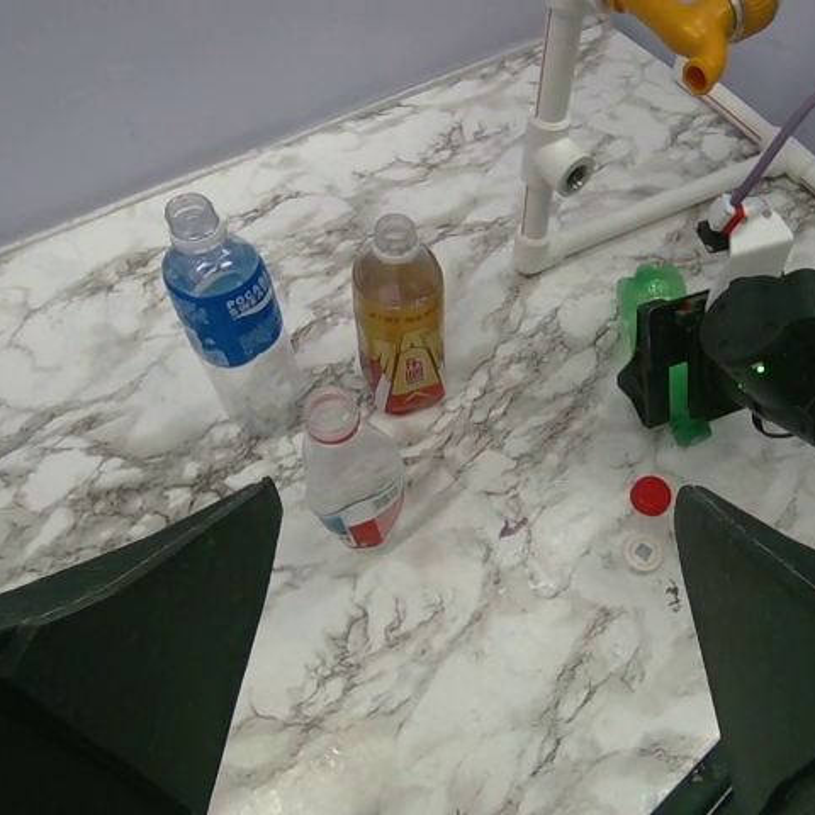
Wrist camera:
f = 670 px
To put the blue-labelled bottle seen at x=216, y=275 on the opposite side of the round red plastic screw cap seen at x=649, y=496 in the camera's view, should it be moved left or right? Right.
In image terms, which way, left or right, should the gripper shift to go from the round red plastic screw cap seen at x=649, y=496 over to the blue-labelled bottle seen at x=216, y=275? Left.
